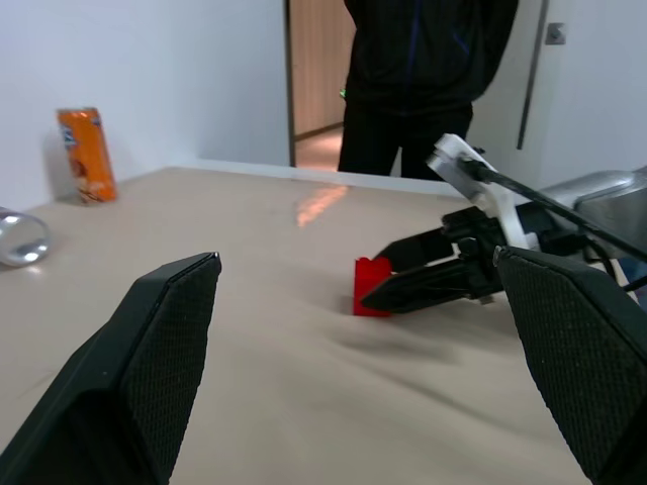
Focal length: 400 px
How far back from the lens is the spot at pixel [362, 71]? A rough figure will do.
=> About 947 mm from the camera.
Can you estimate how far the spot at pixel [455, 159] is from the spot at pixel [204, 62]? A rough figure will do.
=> ~782 mm
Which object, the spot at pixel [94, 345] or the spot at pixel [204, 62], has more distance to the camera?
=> The spot at pixel [204, 62], it's more distant.
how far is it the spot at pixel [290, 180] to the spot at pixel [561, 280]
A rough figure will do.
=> Roughly 737 mm.
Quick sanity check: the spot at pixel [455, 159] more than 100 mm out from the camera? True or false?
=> True
